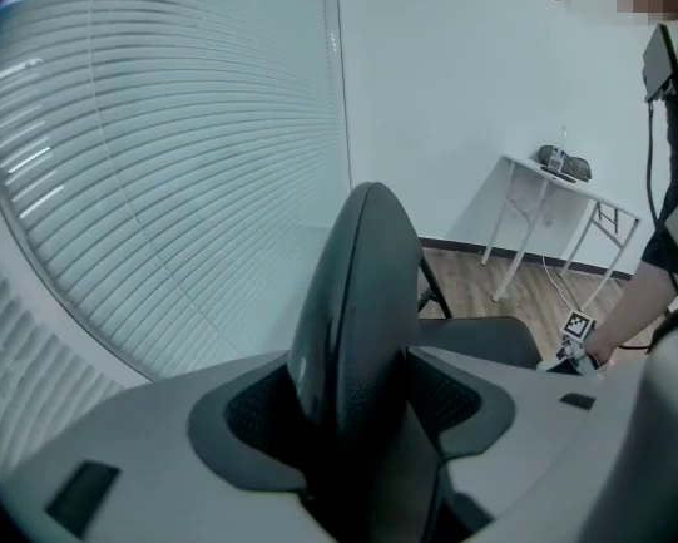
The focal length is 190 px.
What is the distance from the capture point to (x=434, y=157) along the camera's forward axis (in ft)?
3.18

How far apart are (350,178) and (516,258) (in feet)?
3.42

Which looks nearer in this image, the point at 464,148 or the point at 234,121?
the point at 234,121

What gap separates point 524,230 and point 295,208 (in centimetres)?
160.2

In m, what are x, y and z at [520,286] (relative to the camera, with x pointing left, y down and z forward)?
(-1.276, 0.130, 0.999)

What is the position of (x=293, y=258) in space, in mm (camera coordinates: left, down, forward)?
(150, -41, 622)

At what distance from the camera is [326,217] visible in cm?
80.7

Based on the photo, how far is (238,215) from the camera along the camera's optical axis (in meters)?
0.39

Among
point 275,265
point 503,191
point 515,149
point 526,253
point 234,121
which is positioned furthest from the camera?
point 526,253

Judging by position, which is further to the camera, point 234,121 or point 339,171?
point 339,171

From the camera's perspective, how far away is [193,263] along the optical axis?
1.002 ft

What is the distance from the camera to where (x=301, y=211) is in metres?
0.62

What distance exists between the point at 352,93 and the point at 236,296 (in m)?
1.23

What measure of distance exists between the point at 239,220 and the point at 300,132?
37.3 centimetres

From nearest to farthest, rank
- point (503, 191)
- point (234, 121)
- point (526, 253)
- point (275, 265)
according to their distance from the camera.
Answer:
point (234, 121), point (275, 265), point (503, 191), point (526, 253)

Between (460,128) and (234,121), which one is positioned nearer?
(234,121)

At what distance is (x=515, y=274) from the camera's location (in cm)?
108.8

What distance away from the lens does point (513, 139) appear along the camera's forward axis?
71.2cm

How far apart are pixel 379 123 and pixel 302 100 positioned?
67.0 centimetres

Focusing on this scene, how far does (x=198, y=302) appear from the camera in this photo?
0.32 m

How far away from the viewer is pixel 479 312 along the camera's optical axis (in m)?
0.92

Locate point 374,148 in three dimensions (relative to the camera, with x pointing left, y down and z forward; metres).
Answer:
(-0.212, -0.781, 1.046)

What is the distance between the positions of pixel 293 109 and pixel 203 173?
0.38m
